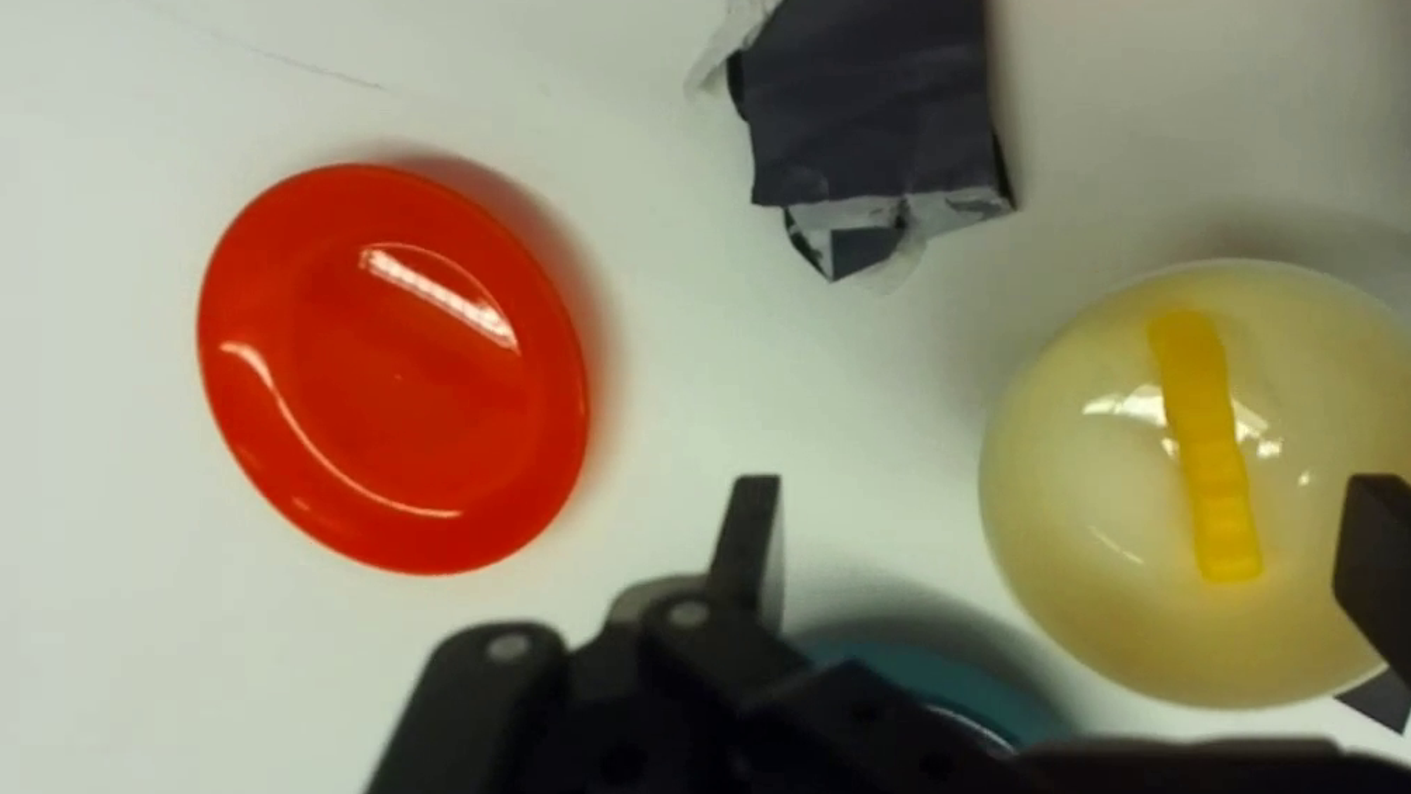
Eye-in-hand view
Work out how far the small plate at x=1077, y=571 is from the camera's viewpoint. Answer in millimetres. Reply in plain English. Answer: The distance between the lens and the small plate at x=1077, y=571 is 185 millimetres.
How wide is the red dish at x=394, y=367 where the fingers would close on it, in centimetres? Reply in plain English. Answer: A grasp on the red dish at x=394, y=367 requires a jaw opening of about 9.7 centimetres.
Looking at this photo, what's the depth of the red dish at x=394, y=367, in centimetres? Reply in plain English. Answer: Relative to the camera, the red dish at x=394, y=367 sits at a depth of 23.9 centimetres.
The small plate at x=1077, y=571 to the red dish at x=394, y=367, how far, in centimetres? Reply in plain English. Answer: Between the small plate at x=1077, y=571 and the red dish at x=394, y=367, the distance is 16.0 centimetres.
